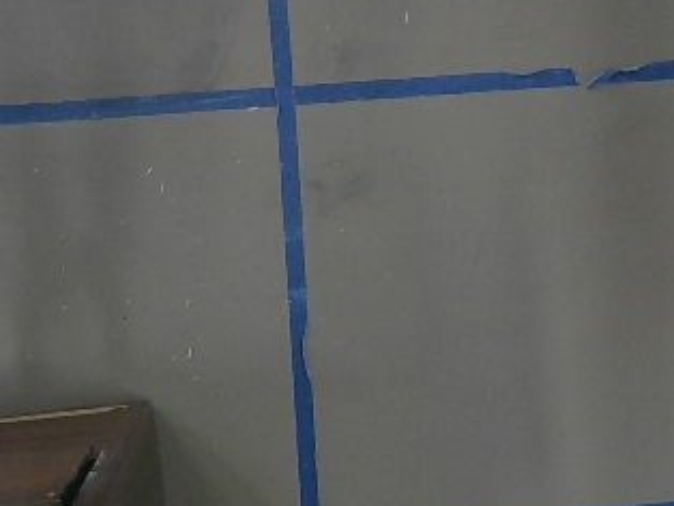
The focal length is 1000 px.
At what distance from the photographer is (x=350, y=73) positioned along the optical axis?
526mm

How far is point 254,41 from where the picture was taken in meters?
0.52

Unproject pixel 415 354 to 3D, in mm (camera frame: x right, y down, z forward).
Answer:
(42, 55, 535)

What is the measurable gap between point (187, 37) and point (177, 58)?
0.040ft

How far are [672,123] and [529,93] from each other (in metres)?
0.08

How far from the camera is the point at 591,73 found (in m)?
0.54

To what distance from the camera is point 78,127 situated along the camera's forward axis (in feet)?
1.68

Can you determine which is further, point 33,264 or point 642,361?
point 642,361

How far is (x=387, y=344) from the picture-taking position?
20.98 inches

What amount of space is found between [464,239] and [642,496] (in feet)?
0.57

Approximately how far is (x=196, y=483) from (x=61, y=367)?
0.10 m

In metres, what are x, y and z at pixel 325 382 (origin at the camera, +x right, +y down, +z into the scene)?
(-0.006, 0.069, 0.530)

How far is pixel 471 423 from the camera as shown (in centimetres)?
54.0

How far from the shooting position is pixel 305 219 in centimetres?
52.6

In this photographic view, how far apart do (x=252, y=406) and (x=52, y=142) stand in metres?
0.17

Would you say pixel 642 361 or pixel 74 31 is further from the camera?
pixel 642 361

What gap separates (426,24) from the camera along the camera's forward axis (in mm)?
529

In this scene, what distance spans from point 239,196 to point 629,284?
0.21 m

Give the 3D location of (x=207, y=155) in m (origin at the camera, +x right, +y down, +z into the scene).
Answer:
(-0.068, -0.051, 0.519)

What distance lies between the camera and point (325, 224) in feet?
1.73
